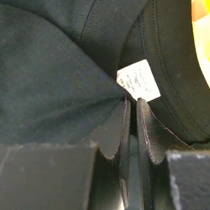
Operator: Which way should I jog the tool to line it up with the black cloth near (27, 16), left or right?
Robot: My answer: left.
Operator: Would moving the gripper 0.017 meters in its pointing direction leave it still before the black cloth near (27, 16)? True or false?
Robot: true
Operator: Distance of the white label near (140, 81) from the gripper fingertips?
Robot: Something like 0.016 meters.
